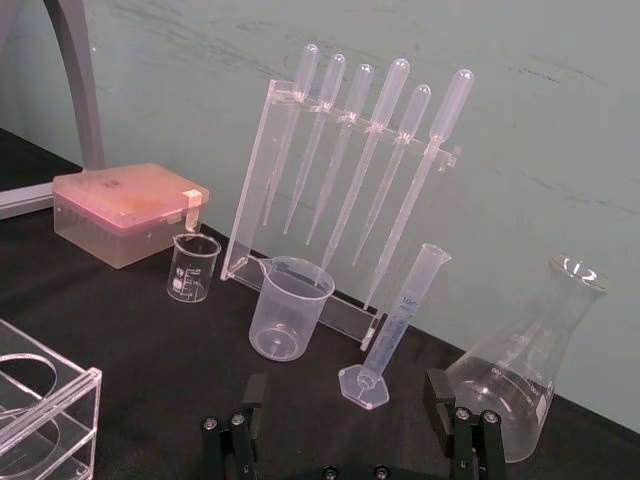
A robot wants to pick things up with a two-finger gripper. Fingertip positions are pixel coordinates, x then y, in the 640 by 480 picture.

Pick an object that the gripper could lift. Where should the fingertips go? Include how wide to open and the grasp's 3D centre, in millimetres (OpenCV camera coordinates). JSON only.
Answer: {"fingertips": [[147, 260], [234, 288]], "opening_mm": 78, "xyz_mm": [-115, 24, 340]}

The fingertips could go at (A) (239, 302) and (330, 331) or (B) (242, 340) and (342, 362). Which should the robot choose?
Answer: A

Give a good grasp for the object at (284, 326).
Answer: [[235, 284], [339, 325]]

